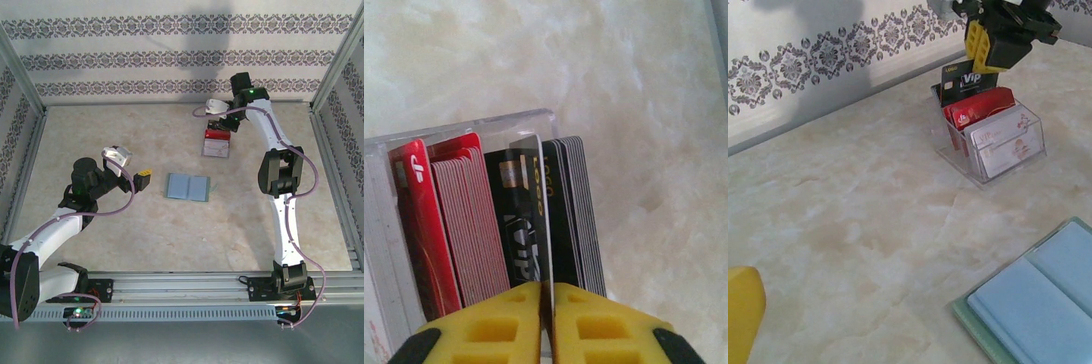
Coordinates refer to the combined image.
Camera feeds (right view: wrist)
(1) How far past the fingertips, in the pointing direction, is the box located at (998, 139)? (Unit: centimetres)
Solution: 31.4 cm.
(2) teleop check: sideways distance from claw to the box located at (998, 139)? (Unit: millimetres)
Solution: Right: 61 mm.
